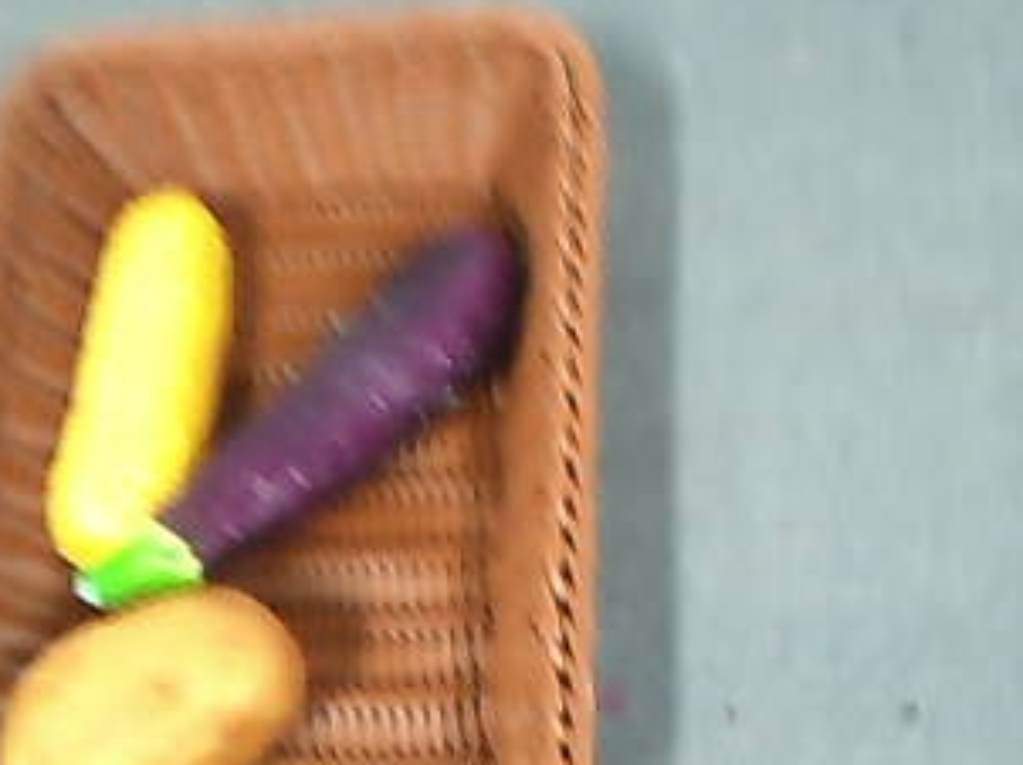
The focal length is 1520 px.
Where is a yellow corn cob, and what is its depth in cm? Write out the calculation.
Position in the image: (143, 374)
Opposite edges: (75, 368), (220, 402)
Span in pixels = √((220 − 75)² + (402 − 368)²) = 149 px
Actual span ≈ 4.6 cm
Depth = focal length × actual span / span in pixels = 1520 × 4.6 / 149 = 46.9 cm
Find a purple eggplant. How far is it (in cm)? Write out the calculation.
Position in the image: (340, 414)
Opposite edges: (152, 594), (517, 251)
Span in pixels = √((517 − 152)² + (594 − 251)²) = 501 px
Actual span ≈ 15.5 cm
Depth = focal length × actual span / span in pixels = 1520 × 15.5 / 501 = 47.0 cm
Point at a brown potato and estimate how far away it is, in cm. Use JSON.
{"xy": [150, 715], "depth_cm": 41.0}
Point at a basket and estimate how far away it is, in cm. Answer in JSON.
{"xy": [553, 536], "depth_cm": 42.3}
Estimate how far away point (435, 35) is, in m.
0.473
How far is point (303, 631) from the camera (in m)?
0.479
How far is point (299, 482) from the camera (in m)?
0.446
